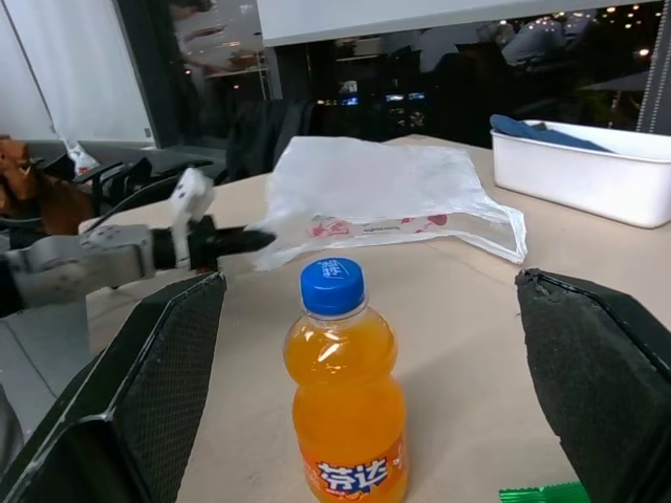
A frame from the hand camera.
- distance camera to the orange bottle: 18.4cm.
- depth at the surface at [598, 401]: 6.8cm.
